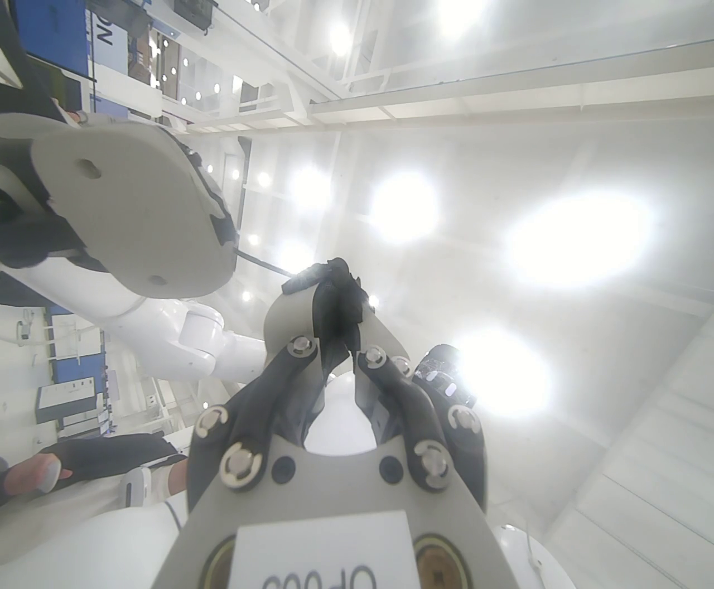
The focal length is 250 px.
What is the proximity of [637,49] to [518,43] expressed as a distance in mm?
1306

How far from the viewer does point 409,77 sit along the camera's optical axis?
433.1 centimetres

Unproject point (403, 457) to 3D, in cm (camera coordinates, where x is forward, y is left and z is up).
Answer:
(6.4, -1.6, -4.3)

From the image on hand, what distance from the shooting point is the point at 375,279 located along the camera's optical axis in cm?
553.0

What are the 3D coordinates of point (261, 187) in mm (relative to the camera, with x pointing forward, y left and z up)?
(6400, 2116, 2718)

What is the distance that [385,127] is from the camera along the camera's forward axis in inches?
197.56

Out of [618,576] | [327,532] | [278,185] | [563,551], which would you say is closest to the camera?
[327,532]

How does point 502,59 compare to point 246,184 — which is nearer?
point 502,59

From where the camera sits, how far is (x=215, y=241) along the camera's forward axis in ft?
0.279

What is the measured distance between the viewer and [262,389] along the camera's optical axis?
0.079m

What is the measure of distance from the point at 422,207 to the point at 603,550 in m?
5.956

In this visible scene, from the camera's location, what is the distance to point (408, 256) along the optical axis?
5131mm

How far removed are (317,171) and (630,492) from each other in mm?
7582

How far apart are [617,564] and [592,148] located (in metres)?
5.806

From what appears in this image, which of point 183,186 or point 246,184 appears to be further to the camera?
point 246,184

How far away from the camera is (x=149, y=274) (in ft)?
0.303

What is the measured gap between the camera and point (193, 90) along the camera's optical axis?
19.890ft
